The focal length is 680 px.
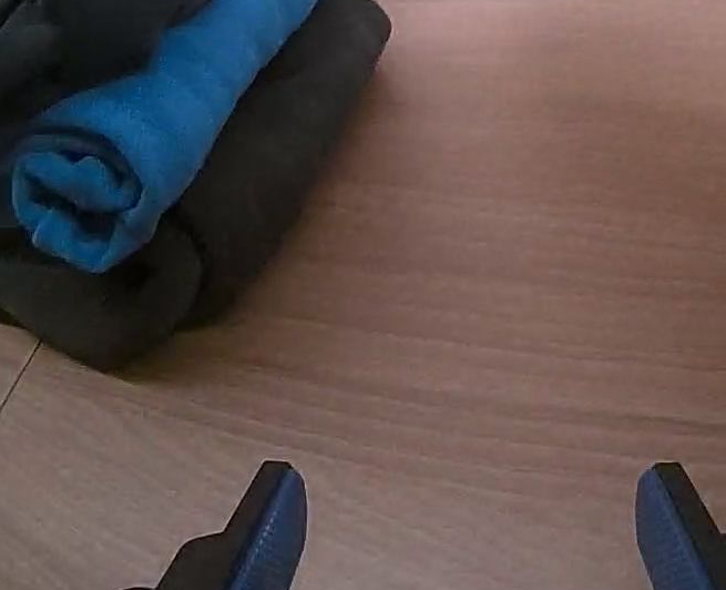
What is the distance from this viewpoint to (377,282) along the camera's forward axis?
0.24 meters

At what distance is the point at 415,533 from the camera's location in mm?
180

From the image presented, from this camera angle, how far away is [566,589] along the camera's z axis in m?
0.16

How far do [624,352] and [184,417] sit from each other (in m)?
0.15

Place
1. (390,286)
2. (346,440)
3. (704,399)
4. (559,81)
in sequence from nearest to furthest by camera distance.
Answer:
(704,399), (346,440), (390,286), (559,81)

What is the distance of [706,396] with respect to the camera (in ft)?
0.58

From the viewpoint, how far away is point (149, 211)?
18.4 centimetres

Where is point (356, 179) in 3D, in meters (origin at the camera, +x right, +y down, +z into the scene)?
(-0.003, -0.048, 0.280)

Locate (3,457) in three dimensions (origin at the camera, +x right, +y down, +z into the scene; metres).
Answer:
(-0.147, 0.063, 0.240)

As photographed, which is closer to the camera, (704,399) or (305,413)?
(704,399)

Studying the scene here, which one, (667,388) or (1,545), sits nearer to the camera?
(667,388)

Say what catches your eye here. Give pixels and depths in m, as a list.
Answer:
- brown table (534,271): 0.224 m

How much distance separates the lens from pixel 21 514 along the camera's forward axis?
220mm

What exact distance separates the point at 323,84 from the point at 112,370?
139mm

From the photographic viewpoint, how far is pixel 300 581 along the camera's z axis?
179 mm

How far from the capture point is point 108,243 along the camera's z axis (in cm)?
18.9

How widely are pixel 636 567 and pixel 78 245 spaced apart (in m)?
0.18
